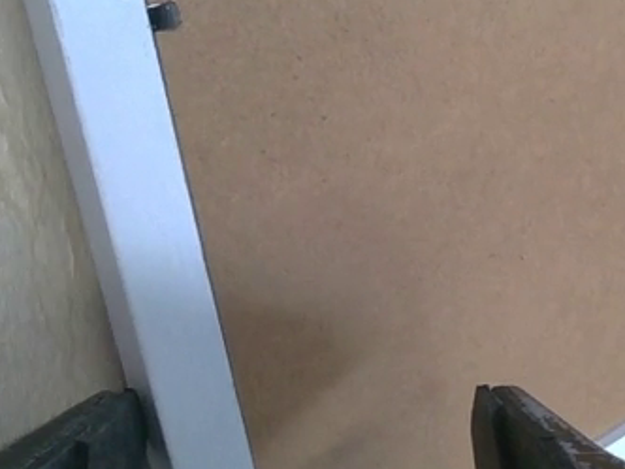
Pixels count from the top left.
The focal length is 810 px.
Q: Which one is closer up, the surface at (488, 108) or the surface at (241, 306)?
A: the surface at (241, 306)
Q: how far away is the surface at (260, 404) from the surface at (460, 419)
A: 55 millimetres
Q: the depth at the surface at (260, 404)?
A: 158 millimetres
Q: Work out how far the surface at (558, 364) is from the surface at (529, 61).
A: 76 millimetres
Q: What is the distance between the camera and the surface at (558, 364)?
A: 204 millimetres
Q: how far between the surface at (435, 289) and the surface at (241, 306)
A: 48 millimetres
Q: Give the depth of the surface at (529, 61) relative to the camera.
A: 188 millimetres
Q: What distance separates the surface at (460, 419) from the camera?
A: 188 millimetres
